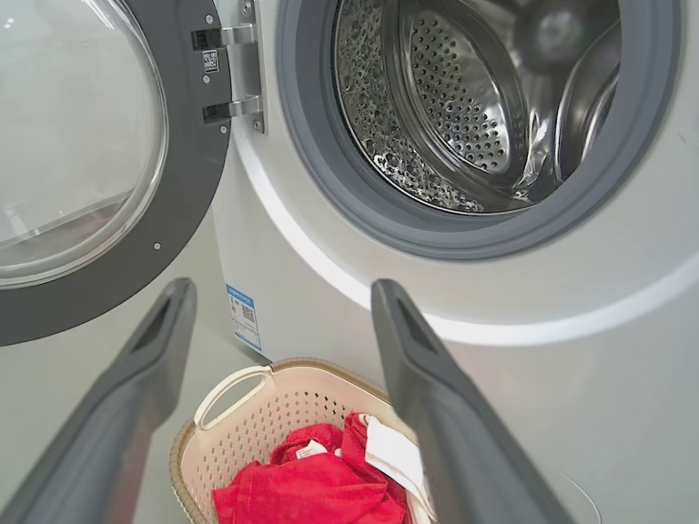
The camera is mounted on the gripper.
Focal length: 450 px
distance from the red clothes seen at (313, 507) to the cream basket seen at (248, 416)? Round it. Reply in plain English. Close to 12cm.
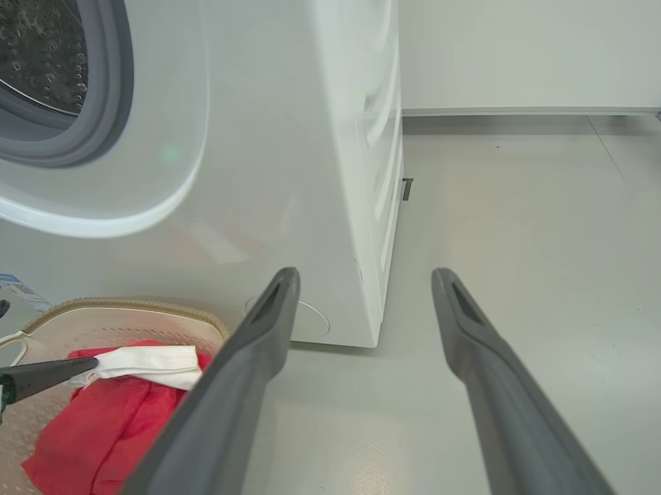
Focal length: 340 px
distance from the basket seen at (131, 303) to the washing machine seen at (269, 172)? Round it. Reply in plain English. Close to 26cm.
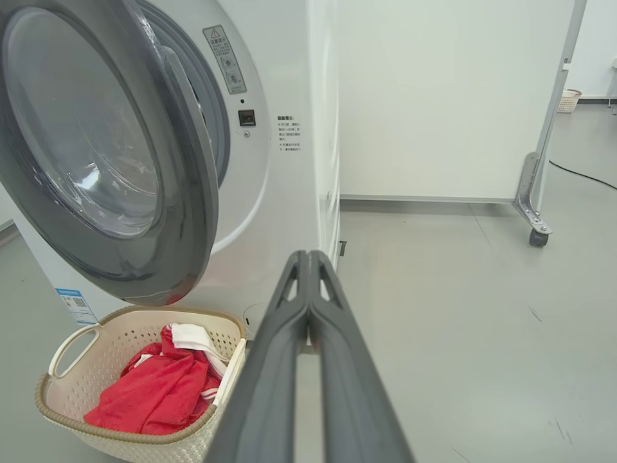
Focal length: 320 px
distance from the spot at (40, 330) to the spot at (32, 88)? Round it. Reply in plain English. Close to 58cm.
